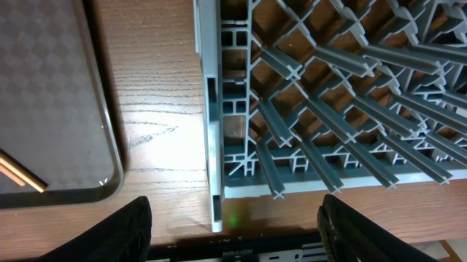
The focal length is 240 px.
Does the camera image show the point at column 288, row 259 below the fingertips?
yes

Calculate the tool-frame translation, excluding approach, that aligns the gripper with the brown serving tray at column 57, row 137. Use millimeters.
191 mm left / 43 mm down

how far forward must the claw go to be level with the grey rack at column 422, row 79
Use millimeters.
~181 mm

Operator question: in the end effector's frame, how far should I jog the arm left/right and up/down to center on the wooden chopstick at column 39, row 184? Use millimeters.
227 mm left / 103 mm down

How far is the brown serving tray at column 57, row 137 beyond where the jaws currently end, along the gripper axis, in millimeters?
~156 mm

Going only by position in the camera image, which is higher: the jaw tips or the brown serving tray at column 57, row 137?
the brown serving tray at column 57, row 137

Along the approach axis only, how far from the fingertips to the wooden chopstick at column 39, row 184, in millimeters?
~152 mm

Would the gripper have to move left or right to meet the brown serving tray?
left

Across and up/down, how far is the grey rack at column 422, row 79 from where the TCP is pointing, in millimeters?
204 mm right / 16 mm up

